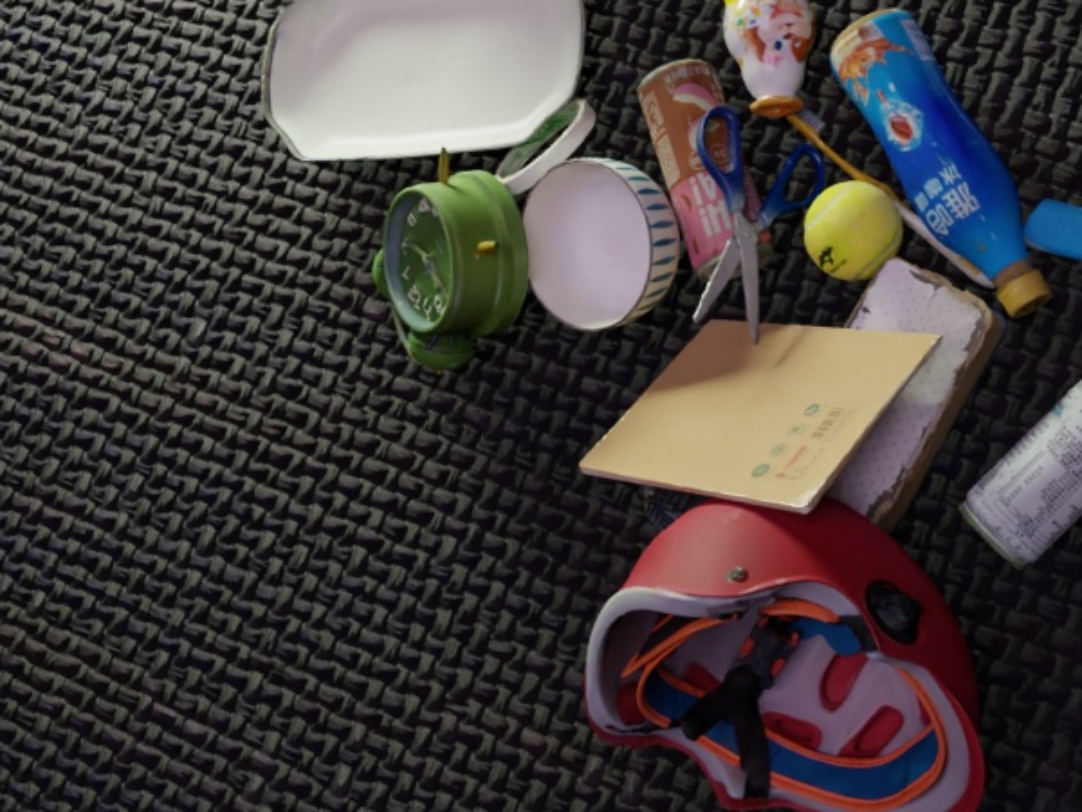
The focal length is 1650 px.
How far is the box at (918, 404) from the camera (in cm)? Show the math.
Edges: (949, 280), (829, 498)
Real span ≈ 15.9 cm
Apparent span = √((949 - 829)² + (498 - 280)²) = 249 px
Distance = focal length × real span / apparent span = 1650 × 15.9 / 249 = 105.4 cm
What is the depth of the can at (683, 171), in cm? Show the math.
Edges: (664, 64), (722, 254)
Real span ≈ 13.6 cm
Apparent span = √((722 - 664)² + (254 - 64)²) = 199 px
Distance = focal length × real span / apparent span = 1650 × 13.6 / 199 = 112.8 cm
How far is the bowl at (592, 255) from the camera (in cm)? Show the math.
Edges: (600, 157), (600, 331)
Real span ≈ 11.8 cm
Apparent span = 331 - 157 = 174 px
Distance = focal length × real span / apparent span = 1650 × 11.8 / 174 = 111.9 cm
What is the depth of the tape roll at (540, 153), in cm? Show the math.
Edges: (502, 183), (593, 108)
Real span ≈ 8.3 cm
Apparent span = √((593 - 502)² + (183 - 108)²) = 118 px
Distance = focal length × real span / apparent span = 1650 × 8.3 / 118 = 116.1 cm
